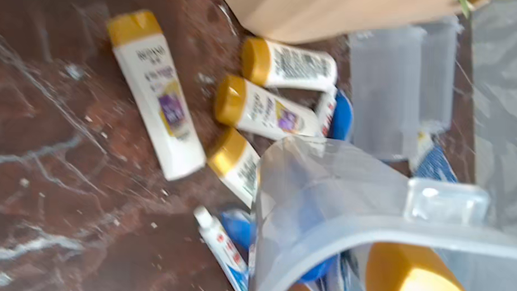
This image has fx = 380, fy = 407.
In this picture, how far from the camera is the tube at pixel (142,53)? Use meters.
0.277 meters.
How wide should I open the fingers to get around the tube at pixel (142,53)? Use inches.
1.4 inches.
